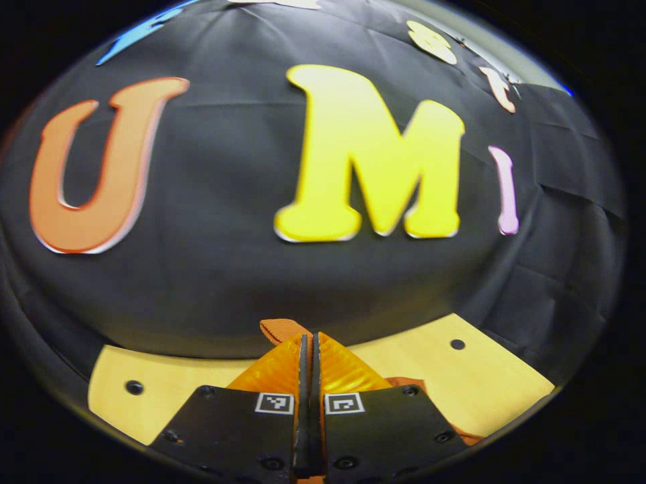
Depth estimate for the spot at (205, 261), please. Use a full sentence.
Answer: From the lens, the spot at (205, 261) is about 26.6cm away.
Say whether the spot at (198, 265) is located less than 15cm from the camera that shot this.
Answer: nope
Quick one: depth of the spot at (425, 319)? Use a full sentence.
Answer: The camera is separated from the spot at (425, 319) by 50.8cm.
Which is closer: the spot at (447, 314), the spot at (149, 253)? Use a full sentence.
Answer: In this photo, of the spot at (447, 314) and the spot at (149, 253), the one closer to the camera is the spot at (149, 253).
Find the depth of the spot at (144, 228). Use a full sentence.
Answer: From the viewpoint of this photo, the spot at (144, 228) is 22.0cm away.
Tell me the distance from the viewpoint to the spot at (138, 263). Use a full sentence.
Answer: The estimated depth of the spot at (138, 263) from the camera is 23.0cm.
Checking: how far is the spot at (149, 253) from the spot at (198, 265)? Use a full sentence.
Answer: The segment joining the spot at (149, 253) and the spot at (198, 265) has a length of 8.2cm.
Estimate the true distance between the spot at (425, 319) and the spot at (205, 261). Tell me briefly.
Answer: Straight-line distance, the spot at (425, 319) to the spot at (205, 261): 55.0cm.
